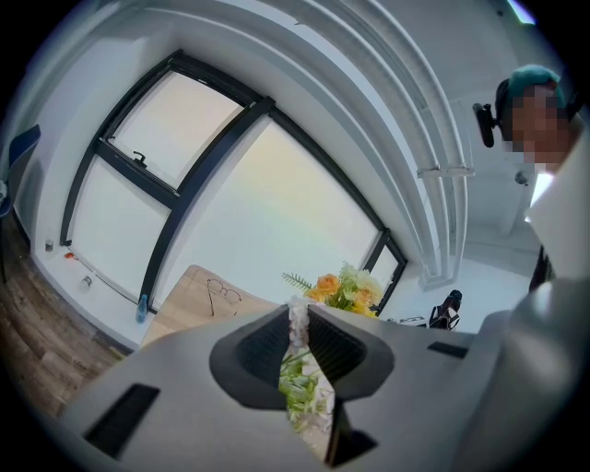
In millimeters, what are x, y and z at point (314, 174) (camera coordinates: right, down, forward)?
(154, -494, 1043)

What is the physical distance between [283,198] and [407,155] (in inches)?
38.91

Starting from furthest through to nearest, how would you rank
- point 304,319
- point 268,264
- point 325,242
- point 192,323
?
point 325,242, point 268,264, point 192,323, point 304,319

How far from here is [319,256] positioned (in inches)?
46.79

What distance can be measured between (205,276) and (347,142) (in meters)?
1.074

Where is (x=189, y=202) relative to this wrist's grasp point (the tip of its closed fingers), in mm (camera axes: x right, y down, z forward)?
(-590, -243, 536)

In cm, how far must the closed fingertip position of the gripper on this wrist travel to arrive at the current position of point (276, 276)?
97.7

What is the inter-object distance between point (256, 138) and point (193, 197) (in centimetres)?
57.0

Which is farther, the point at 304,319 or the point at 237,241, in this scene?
the point at 237,241

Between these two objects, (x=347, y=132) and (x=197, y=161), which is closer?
(x=197, y=161)

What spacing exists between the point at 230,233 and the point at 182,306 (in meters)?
0.617

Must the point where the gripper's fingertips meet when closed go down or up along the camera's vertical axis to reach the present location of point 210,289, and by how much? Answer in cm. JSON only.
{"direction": "down", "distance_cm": 13.9}

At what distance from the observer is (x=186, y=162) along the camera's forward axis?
0.649 m

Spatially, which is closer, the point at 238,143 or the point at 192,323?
the point at 192,323

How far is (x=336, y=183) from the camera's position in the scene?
3.759 ft

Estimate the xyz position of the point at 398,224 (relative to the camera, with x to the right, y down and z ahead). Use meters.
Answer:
(1.056, -0.126, 1.230)

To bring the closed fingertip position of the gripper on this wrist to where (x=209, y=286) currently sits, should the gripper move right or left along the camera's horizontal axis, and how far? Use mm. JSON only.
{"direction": "left", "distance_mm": 327}

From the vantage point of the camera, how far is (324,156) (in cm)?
97.8

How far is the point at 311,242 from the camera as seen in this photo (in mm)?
1128

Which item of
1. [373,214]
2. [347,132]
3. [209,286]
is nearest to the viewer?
[209,286]

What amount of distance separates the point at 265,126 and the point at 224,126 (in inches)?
11.09

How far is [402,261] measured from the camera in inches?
69.93

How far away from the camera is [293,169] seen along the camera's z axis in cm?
96.5

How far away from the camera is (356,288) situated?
24.4 centimetres

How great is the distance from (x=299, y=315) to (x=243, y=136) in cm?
100.6

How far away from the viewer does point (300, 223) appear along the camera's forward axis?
1.062 m

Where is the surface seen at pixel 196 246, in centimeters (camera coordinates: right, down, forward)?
(-62.9, 6.3, 78.0)
